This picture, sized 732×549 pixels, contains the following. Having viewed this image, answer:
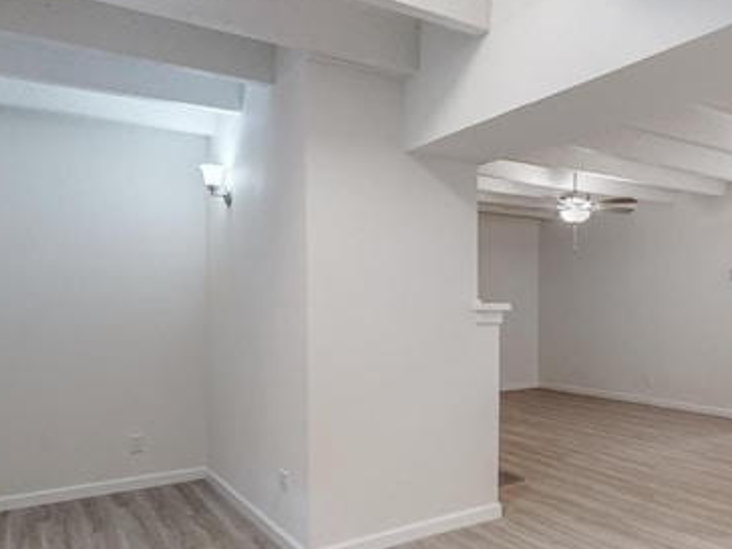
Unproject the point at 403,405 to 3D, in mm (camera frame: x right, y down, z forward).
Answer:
(177, 684, 3143)

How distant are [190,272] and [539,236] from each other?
5791mm

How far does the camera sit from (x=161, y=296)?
400 centimetres

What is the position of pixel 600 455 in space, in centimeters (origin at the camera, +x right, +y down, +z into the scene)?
(183, 144, 497)

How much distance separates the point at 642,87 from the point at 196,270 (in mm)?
3003

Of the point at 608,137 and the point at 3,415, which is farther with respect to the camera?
the point at 608,137

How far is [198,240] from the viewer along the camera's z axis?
4142mm

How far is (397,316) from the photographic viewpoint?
123 inches

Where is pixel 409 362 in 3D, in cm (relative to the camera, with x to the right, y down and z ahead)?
(21, 47, 317)

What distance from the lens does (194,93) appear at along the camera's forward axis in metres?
3.35

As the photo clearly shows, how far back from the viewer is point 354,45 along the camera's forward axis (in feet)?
9.04

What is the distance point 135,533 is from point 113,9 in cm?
273

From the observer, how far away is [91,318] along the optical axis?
3.73 metres

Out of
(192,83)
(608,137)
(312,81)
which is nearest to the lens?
(312,81)

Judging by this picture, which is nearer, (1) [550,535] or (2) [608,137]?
(1) [550,535]

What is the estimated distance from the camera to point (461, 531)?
10.9 ft

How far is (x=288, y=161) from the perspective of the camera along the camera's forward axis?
9.77 ft

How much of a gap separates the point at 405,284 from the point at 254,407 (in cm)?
116

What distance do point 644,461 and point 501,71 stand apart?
11.8 ft

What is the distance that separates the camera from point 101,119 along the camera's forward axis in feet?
12.1

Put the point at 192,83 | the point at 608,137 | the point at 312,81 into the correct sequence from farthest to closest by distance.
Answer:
the point at 608,137, the point at 192,83, the point at 312,81

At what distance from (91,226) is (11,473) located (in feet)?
5.36

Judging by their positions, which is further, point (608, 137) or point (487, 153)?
point (608, 137)
